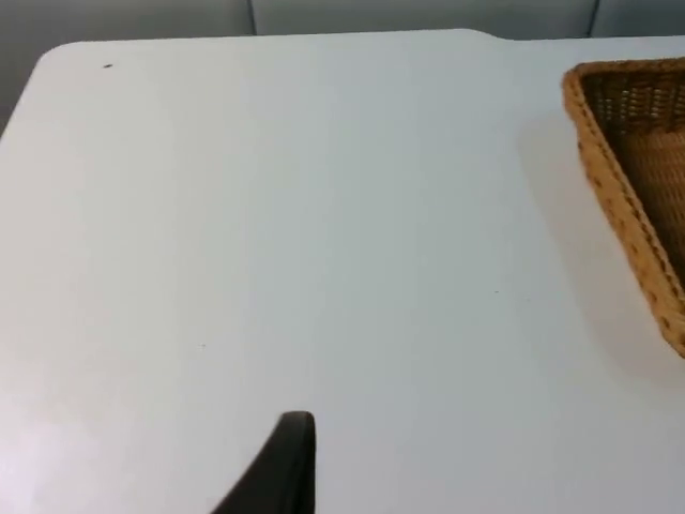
Seen from the camera, which is farther off, the surface at 150,184 or the surface at 603,386? the surface at 150,184
Between the surface at 188,160 and the surface at 583,46, which is at greater depth? the surface at 583,46
How far away does the surface at 376,478 sit from the point where this was shot? 39.9 cm
